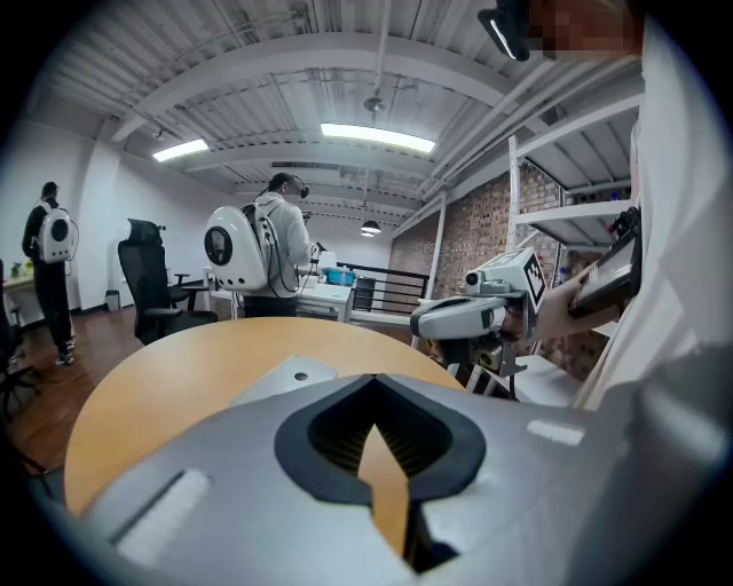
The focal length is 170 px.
Seen from the camera, the box at column 286, row 375 lies at a depth of 0.30 m.
Seen from the camera, the spot at pixel column 425, row 234 lies at a depth of 2.95 m.
Seen from the camera, the spot at pixel column 455, row 174 lies at a depth of 1.87 m.
Seen from the camera, the spot at pixel column 386, row 140 lies at a depth of 1.32 m.
Seen from the camera, the spot at pixel column 361, row 251 lies at a depth of 4.54 m.
Seen from the camera, the spot at pixel column 483, row 221 lies at a depth of 1.56 m.
The photo places the spot at pixel column 385, row 247 at a depth of 4.53 m.
The box at column 286, row 375 and the spot at pixel column 385, row 247 are 4.48 m apart.
